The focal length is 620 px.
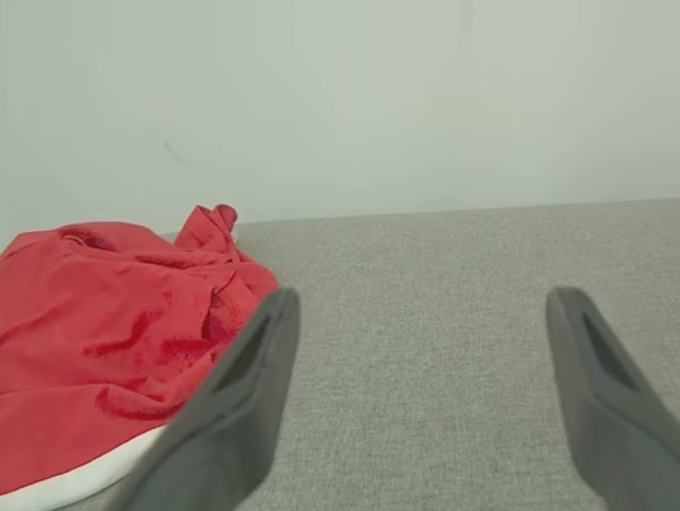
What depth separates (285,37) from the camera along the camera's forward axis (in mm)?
613

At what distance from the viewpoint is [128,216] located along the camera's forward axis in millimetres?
719

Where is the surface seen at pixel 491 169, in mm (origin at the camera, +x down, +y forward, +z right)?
(-90, 632, 158)

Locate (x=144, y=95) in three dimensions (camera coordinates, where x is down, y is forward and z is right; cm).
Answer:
(-16.2, 65.9, -19.6)

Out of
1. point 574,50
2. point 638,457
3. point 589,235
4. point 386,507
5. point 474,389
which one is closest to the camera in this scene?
point 638,457

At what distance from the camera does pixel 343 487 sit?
9.66 inches

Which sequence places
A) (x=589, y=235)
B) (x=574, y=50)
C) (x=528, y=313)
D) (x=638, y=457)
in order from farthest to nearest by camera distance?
(x=574, y=50) > (x=589, y=235) > (x=528, y=313) > (x=638, y=457)

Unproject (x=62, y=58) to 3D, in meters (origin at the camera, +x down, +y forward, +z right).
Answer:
(-0.196, 0.657, -0.275)

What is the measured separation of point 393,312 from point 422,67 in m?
0.338

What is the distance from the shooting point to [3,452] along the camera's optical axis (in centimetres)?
27.5

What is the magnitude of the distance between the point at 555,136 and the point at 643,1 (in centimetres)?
14.3

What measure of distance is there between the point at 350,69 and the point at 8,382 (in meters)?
0.424

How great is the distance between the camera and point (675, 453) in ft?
0.246

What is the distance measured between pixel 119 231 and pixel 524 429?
273 millimetres

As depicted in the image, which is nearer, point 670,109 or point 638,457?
point 638,457

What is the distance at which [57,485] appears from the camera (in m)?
0.265

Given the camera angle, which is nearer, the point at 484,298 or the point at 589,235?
the point at 484,298

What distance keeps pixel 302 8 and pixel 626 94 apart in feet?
1.061

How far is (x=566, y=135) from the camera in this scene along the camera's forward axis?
606mm

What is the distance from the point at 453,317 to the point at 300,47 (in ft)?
1.251

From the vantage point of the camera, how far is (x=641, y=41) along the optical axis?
21.99 inches

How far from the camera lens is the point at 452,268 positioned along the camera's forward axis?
38.2 centimetres

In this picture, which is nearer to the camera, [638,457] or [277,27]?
[638,457]
